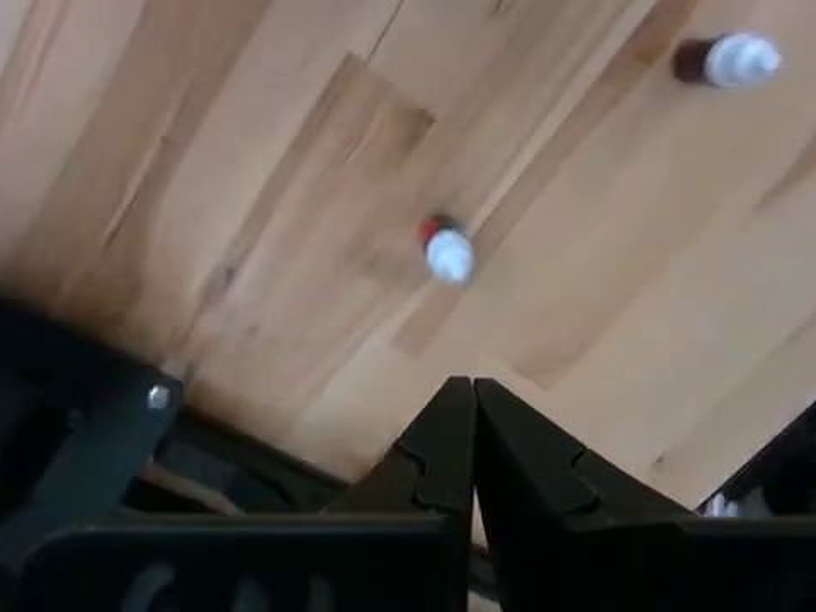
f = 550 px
the red bottle horizontal offset from tool tip:
left 4 mm
wrist-cam vertical offset from the gripper's centerline to the red bottle:
up 3 mm
TCP to the red bottle along tool axis:
114 mm
